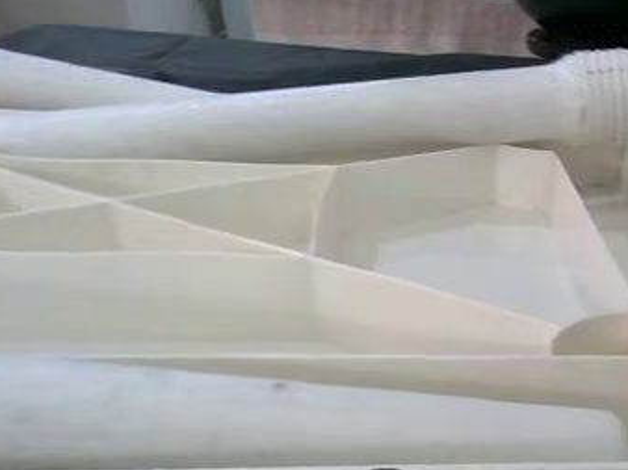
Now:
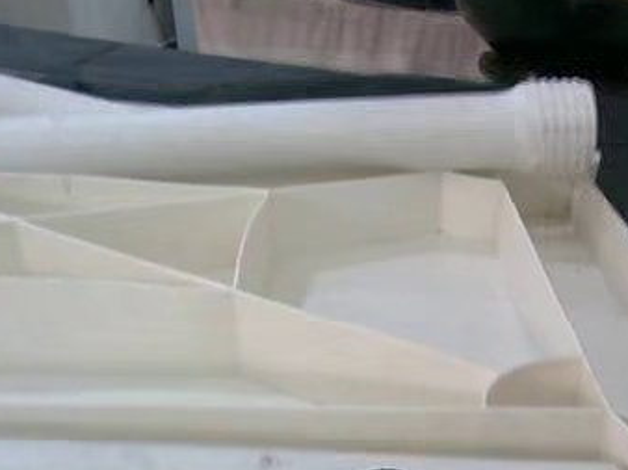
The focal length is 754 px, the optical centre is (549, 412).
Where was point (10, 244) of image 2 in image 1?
[105, 222]
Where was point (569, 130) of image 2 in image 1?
[618, 102]
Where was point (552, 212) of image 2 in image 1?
[604, 182]
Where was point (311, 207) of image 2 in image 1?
[375, 181]
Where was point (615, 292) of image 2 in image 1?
out of view
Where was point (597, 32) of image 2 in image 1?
out of view
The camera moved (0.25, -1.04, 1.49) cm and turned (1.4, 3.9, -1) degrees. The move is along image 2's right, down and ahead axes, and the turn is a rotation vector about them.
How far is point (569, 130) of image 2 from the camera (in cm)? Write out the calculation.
Match in image 1: (618, 102)
Lens distortion: small
With the camera's turn undone = (618, 102) rotated by (-1.4, -3.9, 1) degrees = (571, 125)
Shift in y = 125 - 130 = -5 px, too small to triangulate
Depth by eye: about 38.4 cm
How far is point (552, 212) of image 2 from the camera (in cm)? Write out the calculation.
Match in image 1: (604, 182)
Lens distortion: small
With the camera's turn undone = (604, 182) rotated by (-1.4, -3.9, 1) degrees = (556, 203)
Shift in y = 203 - 212 = -9 px, too small to triangulate
Depth by eye: about 41.8 cm
